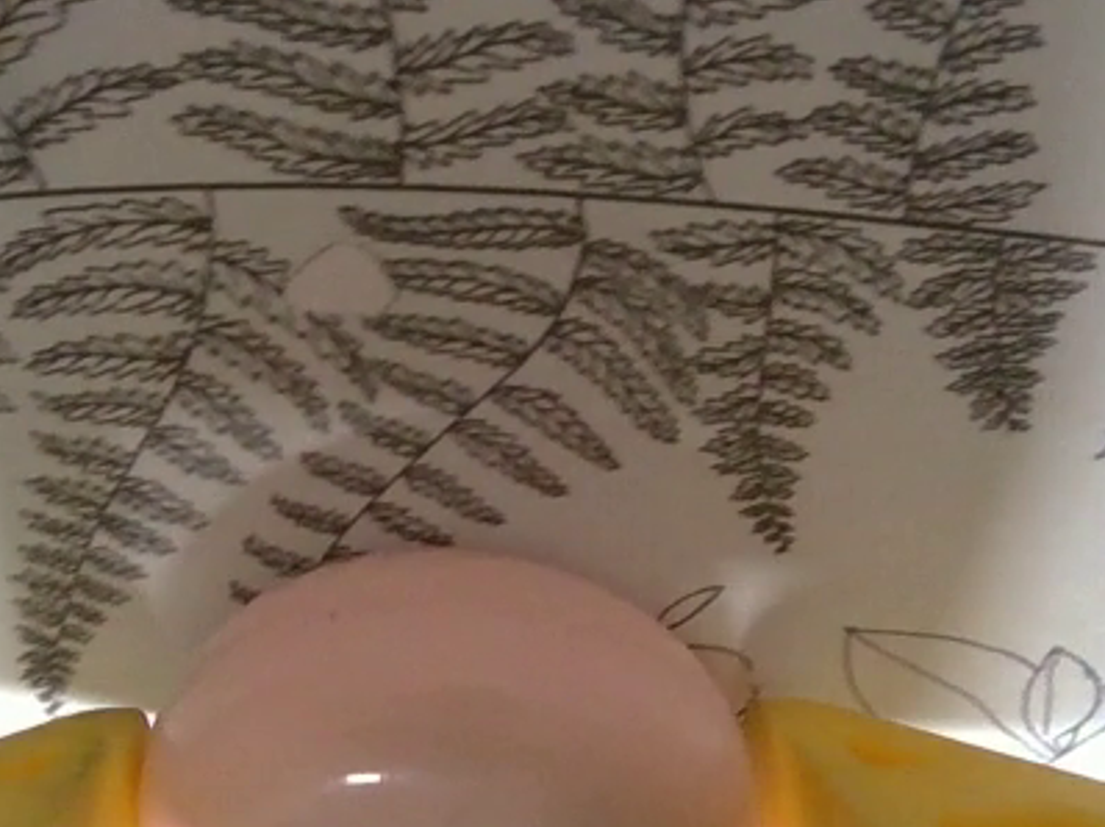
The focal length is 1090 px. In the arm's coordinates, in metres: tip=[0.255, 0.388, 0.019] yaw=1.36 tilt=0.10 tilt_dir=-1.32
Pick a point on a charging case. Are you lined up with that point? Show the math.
Charging case: pixel (451, 786)
Going straight down, the gripper lands at: (449, 753)
Error right in the picture ~ 0.002 m
Error up in the picture ~ 0.011 m (measured in the arm's xy plane; from this camera angle, the point appears below the landing spot)
Picture right, in the arm's axes = (cos(yaw), sin(yaw)) = (cos(1.36), sin(1.36)) = (0.209, 0.978)
Picture up, in the arm's axes = (-sin(yaw), cos(yaw)) = (-0.978, 0.209)
Move = error right * picture right + error up * picture up = 0.002 * (0.209, 0.978) + 0.011 * (-0.978, 0.209) = (-0.010, 0.004) m
New position = tip + move = (0.255, 0.388) + (-0.010, 0.004) = (0.245, 0.392) m
Length of the move = sqrt((-0.010)**2 + 0.004**2) = 0.011 m
Lined up (within 0.02 m)? 0.011 < 0.02, so yes
